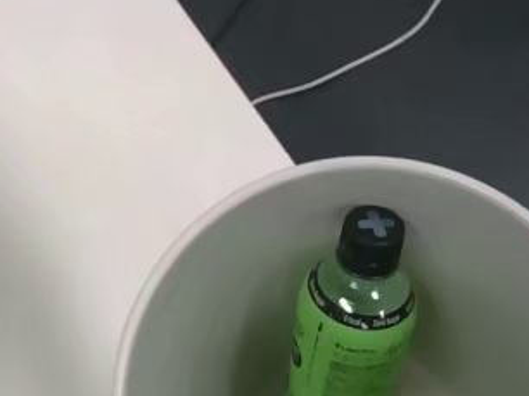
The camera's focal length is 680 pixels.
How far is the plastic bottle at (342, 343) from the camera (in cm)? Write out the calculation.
Physical size ~ 5.9 cm
Edges: (294, 337), (407, 352)
Size in the image = sqrt((407 - 294)**2 + (352 - 337)**2) = 114 px
Distance from the camera = focal length * physical size / size in the image = 680 * 5.9 / 114 = 35.2 cm
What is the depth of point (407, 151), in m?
1.371
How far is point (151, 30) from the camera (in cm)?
65.5
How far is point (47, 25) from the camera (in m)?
0.675
